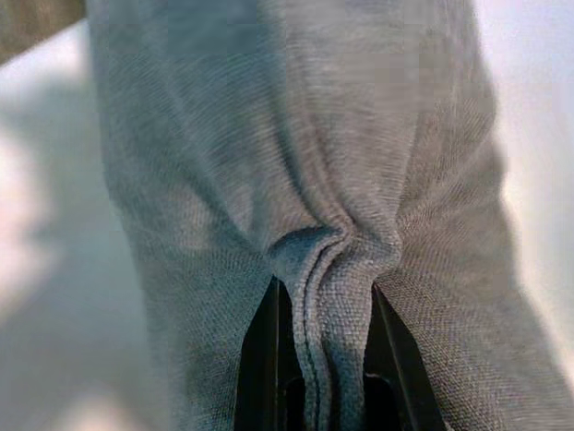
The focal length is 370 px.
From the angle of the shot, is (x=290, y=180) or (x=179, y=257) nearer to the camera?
(x=290, y=180)

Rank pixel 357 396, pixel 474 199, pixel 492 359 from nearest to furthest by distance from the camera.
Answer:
pixel 357 396 < pixel 492 359 < pixel 474 199

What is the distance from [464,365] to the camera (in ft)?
0.29

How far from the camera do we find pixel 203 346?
0.332 feet

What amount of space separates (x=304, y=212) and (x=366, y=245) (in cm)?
1.4

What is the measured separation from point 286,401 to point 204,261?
54 millimetres

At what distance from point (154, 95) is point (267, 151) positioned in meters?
0.05

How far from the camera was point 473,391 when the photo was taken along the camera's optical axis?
8.1cm

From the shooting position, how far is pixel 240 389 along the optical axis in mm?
67

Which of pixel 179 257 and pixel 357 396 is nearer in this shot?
pixel 357 396

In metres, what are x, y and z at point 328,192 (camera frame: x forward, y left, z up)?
(0.072, -0.008, 0.004)

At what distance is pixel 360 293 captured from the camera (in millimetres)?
71

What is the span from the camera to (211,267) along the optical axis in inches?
4.16

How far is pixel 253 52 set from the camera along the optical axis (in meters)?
0.08

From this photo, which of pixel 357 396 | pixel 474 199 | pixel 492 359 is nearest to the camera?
pixel 357 396

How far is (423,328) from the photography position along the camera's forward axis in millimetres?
93

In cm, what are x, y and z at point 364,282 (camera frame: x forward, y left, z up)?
(7.1, -1.5, -1.3)

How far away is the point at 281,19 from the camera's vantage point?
0.08 meters

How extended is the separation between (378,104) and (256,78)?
0.098 ft

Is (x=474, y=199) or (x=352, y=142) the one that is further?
(x=474, y=199)

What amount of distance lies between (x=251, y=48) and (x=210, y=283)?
0.06 m

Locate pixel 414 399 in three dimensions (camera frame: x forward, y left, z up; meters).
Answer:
(0.064, -0.022, -0.032)

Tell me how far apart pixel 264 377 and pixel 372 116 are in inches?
2.31
